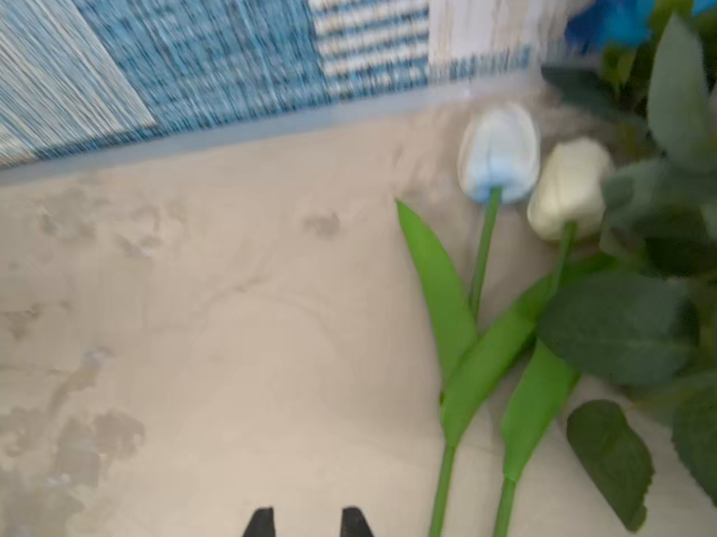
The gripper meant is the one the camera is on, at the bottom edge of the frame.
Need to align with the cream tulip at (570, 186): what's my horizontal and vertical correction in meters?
Right by 0.115 m and up by 0.062 m.

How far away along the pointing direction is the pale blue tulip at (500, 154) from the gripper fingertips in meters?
0.125 m.

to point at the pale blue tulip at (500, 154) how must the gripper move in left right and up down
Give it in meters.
Right by 0.091 m and up by 0.073 m.

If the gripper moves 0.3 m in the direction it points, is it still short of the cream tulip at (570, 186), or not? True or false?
False.

